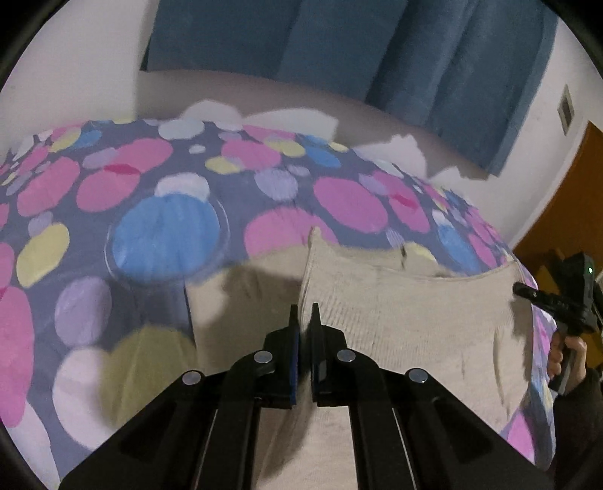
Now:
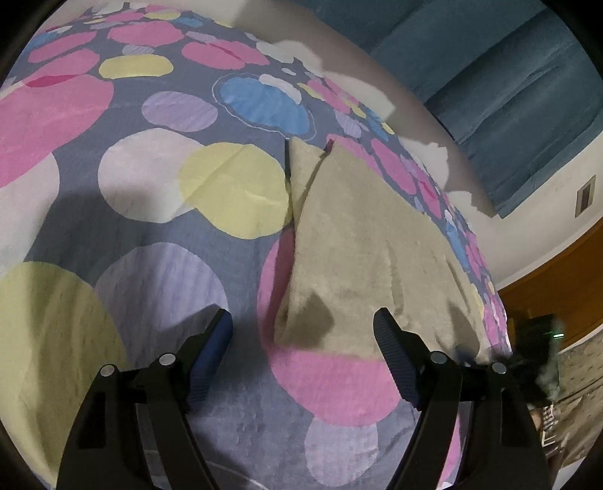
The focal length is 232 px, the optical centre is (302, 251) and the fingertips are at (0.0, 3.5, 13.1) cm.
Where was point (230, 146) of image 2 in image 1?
[129, 340]
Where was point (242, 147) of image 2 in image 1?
[138, 333]
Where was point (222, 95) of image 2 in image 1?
[114, 255]
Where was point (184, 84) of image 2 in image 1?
[80, 262]
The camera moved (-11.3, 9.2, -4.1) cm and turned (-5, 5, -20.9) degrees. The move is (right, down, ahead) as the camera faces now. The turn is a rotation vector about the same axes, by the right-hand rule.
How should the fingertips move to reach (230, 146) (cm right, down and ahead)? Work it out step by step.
In image 1: (129, 340)
Lens distortion: too large to triangulate
Depth by eye ≈ 17.4 cm
Right of the camera ≈ -6.0 cm
Down from the camera ≈ -8.9 cm
Offset = (right, down, depth) - fingertips = (-6.0, -8.9, 17.4) - (0.0, 3.5, 13.1) = (-6.0, -12.4, 4.3) cm
Would the fingertips close on that exact spot? no
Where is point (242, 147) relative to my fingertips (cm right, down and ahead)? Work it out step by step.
In image 1: (138, 333)
Lens distortion: too large to triangulate
Depth by eye ≈ 18.3 cm
Right of the camera ≈ -5.3 cm
Down from the camera ≈ -9.1 cm
Offset = (right, down, depth) - fingertips = (-5.3, -9.1, 18.3) - (0.0, 3.5, 13.1) = (-5.3, -12.6, 5.2) cm
Would the fingertips close on that exact spot? no
